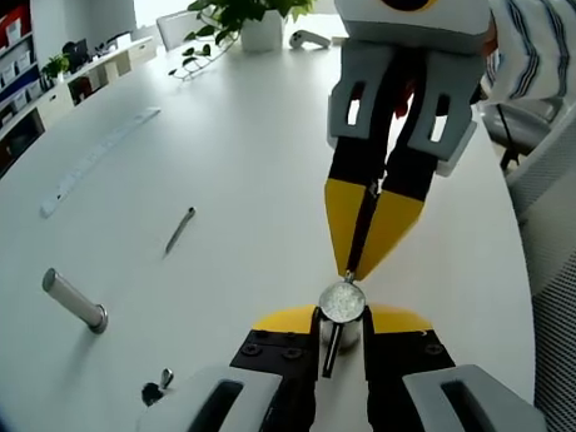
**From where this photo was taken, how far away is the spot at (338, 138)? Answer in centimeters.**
~12.8 cm

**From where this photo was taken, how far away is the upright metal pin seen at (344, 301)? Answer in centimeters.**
~10.8 cm

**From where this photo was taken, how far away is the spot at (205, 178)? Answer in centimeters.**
~28.0 cm

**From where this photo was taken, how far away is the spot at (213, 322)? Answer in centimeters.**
~17.2 cm

